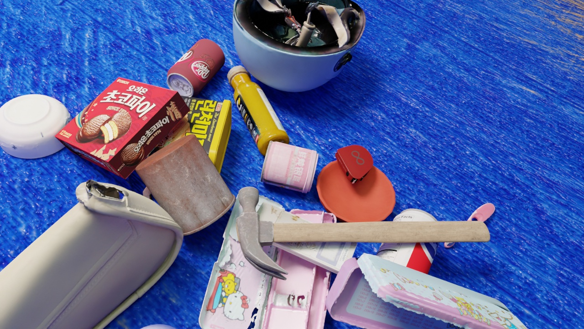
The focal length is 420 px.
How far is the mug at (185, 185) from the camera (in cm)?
55.6
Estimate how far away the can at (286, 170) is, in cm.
63.9
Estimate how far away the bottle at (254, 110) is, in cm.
71.9
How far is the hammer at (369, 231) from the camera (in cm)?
53.5
